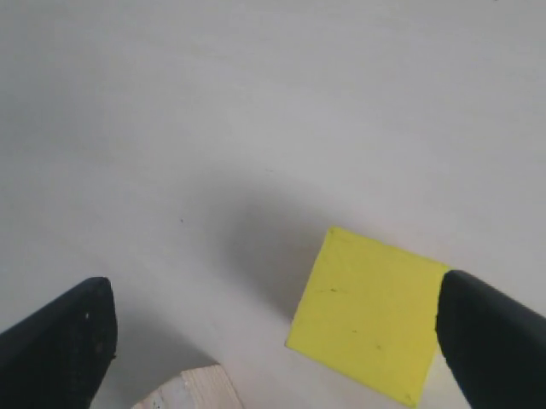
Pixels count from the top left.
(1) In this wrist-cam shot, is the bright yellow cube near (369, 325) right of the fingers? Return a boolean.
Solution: True
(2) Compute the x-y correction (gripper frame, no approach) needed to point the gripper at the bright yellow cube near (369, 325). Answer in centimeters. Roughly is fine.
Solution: right by 4 / down by 5
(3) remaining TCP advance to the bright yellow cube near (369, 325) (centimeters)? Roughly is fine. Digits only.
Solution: 5
